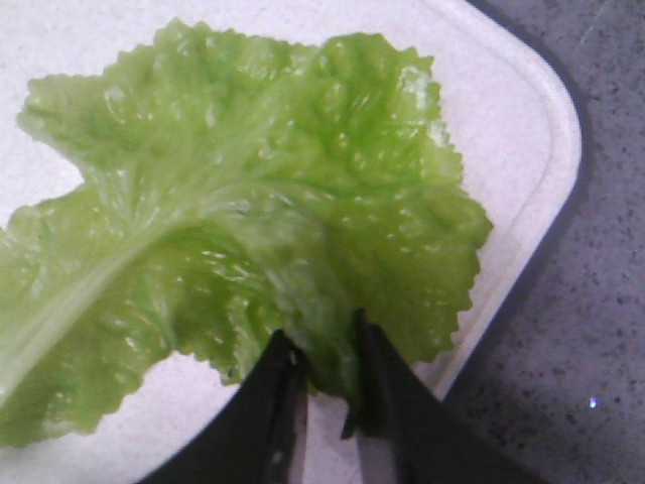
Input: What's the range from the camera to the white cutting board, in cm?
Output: 15.8 centimetres.
